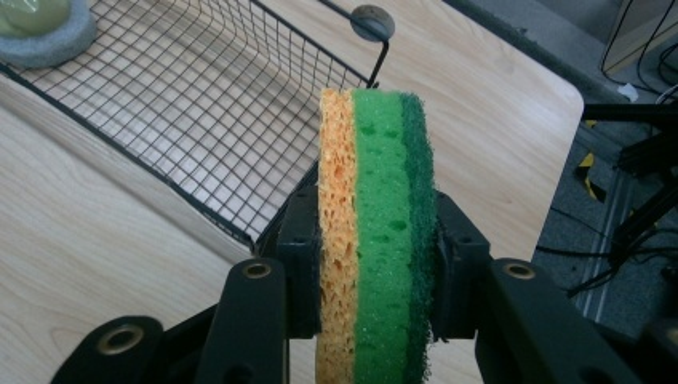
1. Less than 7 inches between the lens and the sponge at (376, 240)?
yes
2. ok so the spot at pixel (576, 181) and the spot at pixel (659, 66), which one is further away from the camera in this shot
spot at pixel (659, 66)
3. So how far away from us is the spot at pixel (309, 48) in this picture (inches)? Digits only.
13.2
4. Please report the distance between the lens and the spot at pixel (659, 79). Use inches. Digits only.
50.2
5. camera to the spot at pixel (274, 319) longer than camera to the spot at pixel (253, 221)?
no
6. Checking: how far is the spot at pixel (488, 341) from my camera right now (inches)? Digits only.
2.7
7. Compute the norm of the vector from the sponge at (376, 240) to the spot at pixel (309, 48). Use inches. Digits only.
11.9
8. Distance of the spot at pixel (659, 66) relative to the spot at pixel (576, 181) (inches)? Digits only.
26.3
